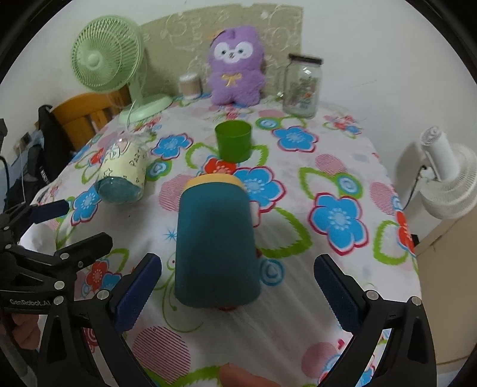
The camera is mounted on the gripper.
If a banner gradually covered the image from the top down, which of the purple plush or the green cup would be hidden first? The purple plush
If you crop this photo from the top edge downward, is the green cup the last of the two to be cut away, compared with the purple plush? Yes
